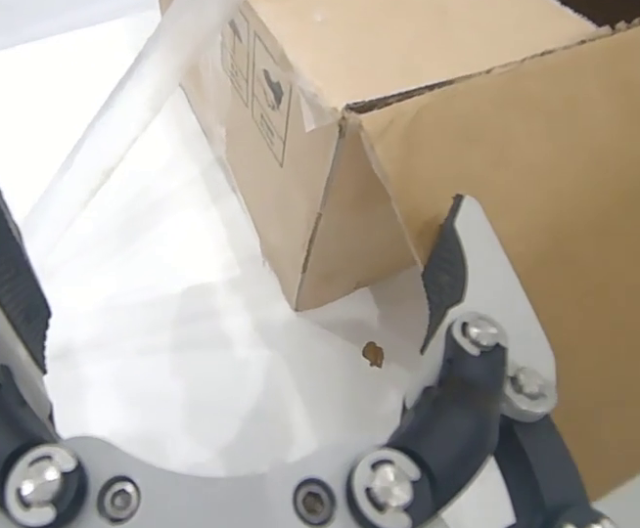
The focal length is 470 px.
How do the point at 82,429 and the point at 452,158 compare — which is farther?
the point at 82,429

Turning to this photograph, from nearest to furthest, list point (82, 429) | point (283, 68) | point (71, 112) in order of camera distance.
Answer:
1. point (283, 68)
2. point (82, 429)
3. point (71, 112)

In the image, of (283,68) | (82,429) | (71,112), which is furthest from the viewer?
(71,112)

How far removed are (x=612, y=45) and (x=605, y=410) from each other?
120mm

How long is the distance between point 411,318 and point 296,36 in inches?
7.24

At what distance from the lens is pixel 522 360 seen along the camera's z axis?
99mm

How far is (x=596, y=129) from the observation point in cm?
16.2

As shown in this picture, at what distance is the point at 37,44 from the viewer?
34.7 centimetres

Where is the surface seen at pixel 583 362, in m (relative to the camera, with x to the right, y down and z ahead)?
(0.082, 0.030, 0.173)

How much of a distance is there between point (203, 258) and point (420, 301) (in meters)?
0.130

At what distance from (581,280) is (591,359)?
1.05 inches

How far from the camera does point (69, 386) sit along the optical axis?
24.5cm

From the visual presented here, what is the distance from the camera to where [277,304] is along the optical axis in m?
0.284

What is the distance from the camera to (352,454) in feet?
0.230

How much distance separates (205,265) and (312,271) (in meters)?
0.081

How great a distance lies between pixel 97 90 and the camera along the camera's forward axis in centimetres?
33.4

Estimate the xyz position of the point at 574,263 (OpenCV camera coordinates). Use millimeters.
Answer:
(78, -1, 164)

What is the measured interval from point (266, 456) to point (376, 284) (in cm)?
11.4

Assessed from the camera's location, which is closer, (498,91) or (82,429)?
(498,91)

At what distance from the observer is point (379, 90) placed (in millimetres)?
150

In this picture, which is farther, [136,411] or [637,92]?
[136,411]

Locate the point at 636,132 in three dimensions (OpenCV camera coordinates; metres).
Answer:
(0.103, -0.043, 0.168)

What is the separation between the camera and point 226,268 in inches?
11.37
